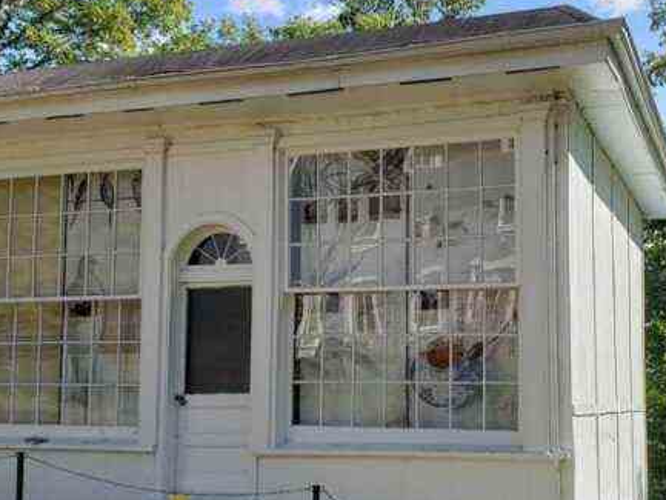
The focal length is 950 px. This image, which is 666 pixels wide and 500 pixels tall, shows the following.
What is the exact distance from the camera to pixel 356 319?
7.08m

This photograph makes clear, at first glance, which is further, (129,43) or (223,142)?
(129,43)

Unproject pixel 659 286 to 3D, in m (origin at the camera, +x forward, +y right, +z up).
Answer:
(16.21, 5.64, -0.64)

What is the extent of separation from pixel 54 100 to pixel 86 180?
88cm

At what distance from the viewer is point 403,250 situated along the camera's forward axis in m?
7.03

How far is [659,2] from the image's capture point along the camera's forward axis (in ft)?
59.4

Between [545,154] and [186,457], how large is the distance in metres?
3.56

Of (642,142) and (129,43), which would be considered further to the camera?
(129,43)

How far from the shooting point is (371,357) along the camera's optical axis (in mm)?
6988

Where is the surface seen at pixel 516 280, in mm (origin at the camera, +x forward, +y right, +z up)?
(6563, 1272, -213)

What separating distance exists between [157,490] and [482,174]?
344 cm

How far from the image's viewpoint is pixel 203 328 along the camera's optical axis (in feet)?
24.8

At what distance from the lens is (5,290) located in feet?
27.4

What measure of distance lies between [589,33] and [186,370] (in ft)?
12.9

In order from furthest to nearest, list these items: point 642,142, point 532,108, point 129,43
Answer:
point 129,43
point 642,142
point 532,108

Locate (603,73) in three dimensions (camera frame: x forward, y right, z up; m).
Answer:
(6.20, 1.77, 1.16)

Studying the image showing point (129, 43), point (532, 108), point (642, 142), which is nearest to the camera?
point (532, 108)

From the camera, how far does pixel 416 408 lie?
6.81 metres

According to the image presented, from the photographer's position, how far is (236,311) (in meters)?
7.47

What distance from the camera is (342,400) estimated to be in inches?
277

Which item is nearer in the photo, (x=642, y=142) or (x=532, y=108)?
(x=532, y=108)

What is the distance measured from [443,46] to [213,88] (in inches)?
70.4

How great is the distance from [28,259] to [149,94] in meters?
2.08
